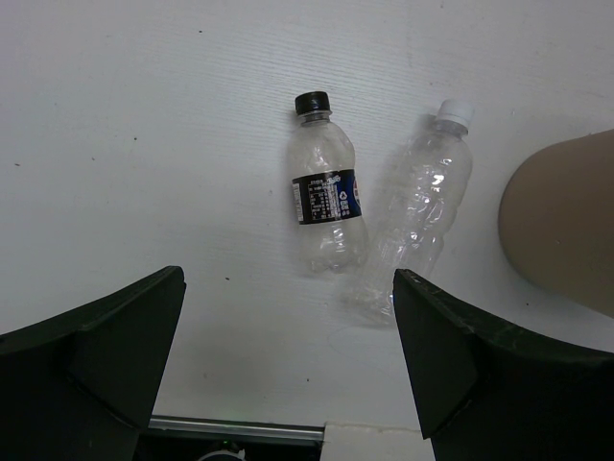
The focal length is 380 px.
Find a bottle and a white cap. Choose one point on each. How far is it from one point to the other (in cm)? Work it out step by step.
Bottle: pixel (320, 151), depth ~ 31.5 cm
White cap: pixel (457, 110), depth ~ 33.0 cm
Gap in the image plane ~ 12.8 cm
Depth gap = 33.0 - 31.5 = 1.5 cm
Distance = sqrt(gap in the image plane**2 + depth gap**2) = sqrt(12.8**2 + 1.5**2) = 12.9 cm
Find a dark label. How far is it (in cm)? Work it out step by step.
Location: (324, 196)
Opposite edges: (294, 202), (357, 192)
Size in the image = sqrt((357 - 294)**2 + (202 - 192)**2) = 64 px
True size ~ 5.4 cm
Depth = focal length * true size / size in the image = 380 * 5.4 / 64 = 32.1 cm
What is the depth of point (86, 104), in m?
0.34
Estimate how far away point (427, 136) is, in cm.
34.5
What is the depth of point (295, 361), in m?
0.39
